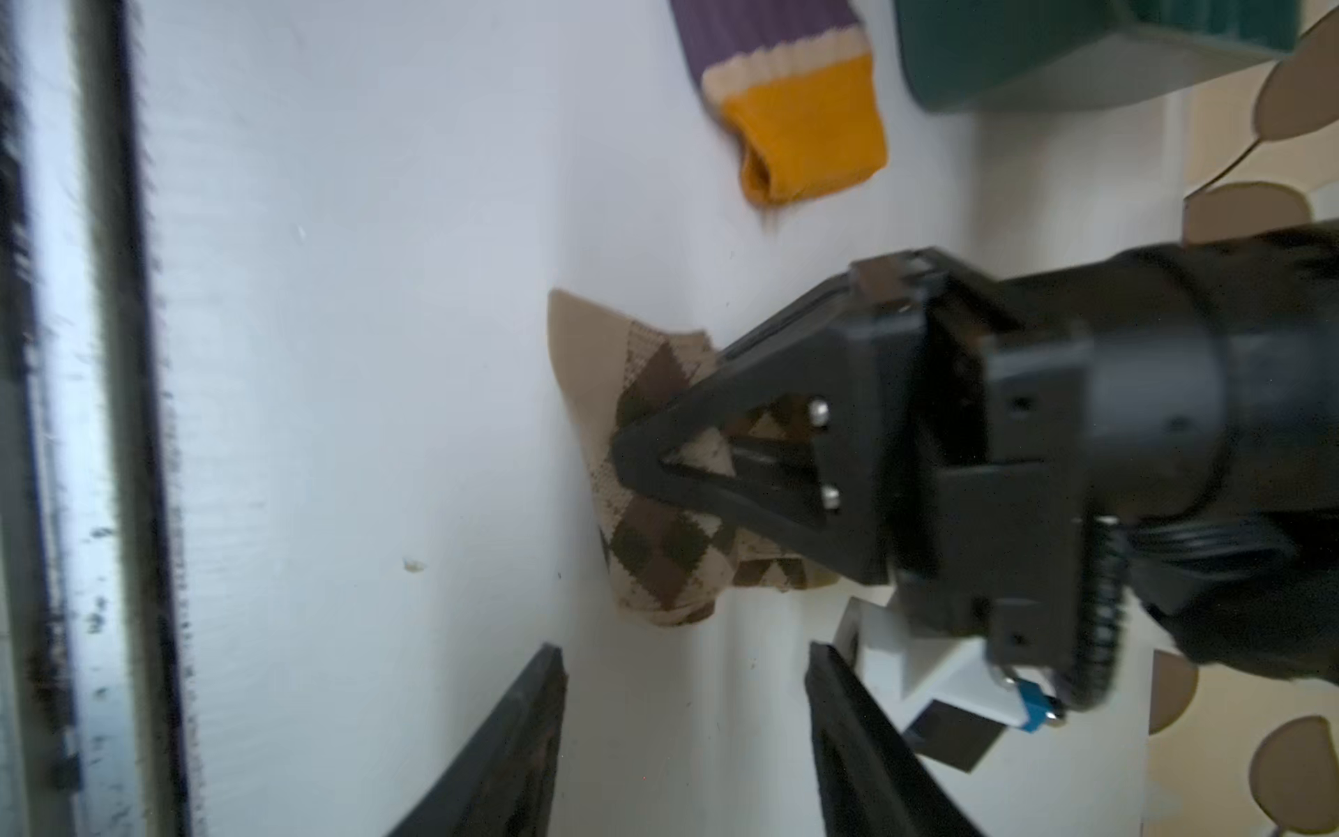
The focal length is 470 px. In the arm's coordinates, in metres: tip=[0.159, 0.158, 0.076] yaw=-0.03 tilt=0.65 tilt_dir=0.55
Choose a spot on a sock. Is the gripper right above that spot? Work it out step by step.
Sock: at (778, 56)
Where the gripper would land: (557, 540)
Error right in the picture ≈ 0.088 m
Error up in the picture ≈ 0.164 m
Picture right, in the arm's axes = (cos(yaw), sin(yaw)) = (cos(-0.03), sin(-0.03)) = (1.000, -0.030)
Picture up, in the arm's axes = (-sin(yaw), cos(yaw)) = (0.030, 1.000)
Move = error right · picture right + error up · picture up = 0.088 · (1.000, -0.030) + 0.164 · (0.030, 1.000) = (0.093, 0.161) m
New position = tip + move = (0.159, 0.158) + (0.093, 0.161) = (0.252, 0.319) m
Distance to move = √(0.093² + 0.161²) = 0.186 m
Lined up (within 0.02 m)? 0.186 ≥ 0.02, so no
